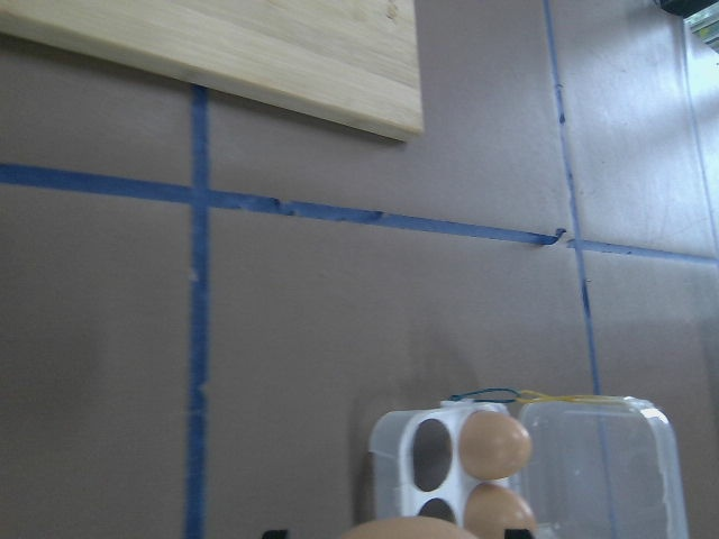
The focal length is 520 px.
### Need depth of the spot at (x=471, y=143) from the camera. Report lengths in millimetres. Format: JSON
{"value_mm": 453}

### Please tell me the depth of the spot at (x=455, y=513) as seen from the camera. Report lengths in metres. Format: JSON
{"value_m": 0.327}

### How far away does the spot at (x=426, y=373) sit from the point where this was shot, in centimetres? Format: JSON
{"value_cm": 37.3}

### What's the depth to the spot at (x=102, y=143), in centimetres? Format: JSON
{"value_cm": 26.2}

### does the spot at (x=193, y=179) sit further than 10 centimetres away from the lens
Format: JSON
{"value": true}

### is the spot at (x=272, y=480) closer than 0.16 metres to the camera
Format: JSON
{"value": false}

